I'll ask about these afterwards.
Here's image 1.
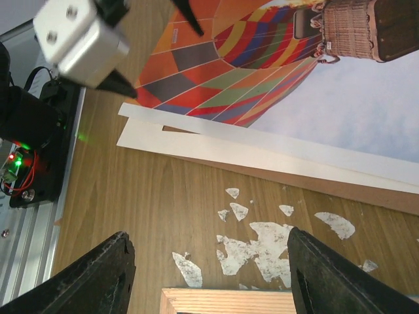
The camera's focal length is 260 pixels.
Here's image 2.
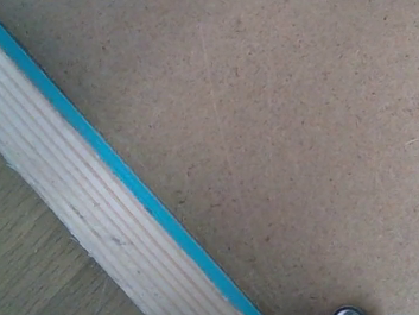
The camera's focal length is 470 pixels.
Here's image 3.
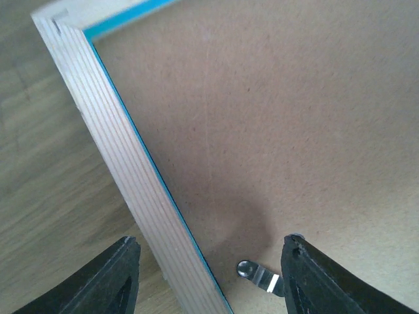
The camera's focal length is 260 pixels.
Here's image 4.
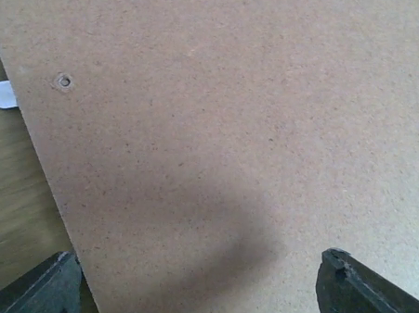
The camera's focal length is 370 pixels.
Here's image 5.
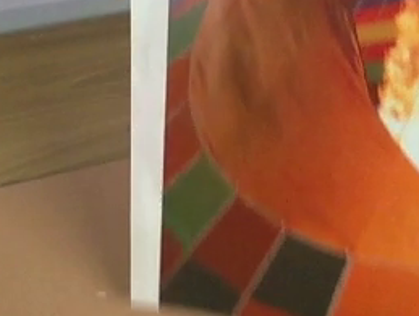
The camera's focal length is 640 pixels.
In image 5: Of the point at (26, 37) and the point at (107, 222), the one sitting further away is the point at (26, 37).
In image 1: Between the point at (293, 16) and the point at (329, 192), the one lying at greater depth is the point at (293, 16).
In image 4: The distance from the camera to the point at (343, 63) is 15.1cm.
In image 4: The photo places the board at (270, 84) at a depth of 13.5cm.
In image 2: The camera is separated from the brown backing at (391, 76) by 9.8cm.
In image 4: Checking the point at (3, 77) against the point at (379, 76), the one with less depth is the point at (3, 77).
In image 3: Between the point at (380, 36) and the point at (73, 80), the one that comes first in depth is the point at (73, 80).
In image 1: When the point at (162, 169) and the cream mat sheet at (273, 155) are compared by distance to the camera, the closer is the cream mat sheet at (273, 155).
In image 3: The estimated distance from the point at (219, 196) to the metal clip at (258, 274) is 3.9cm.
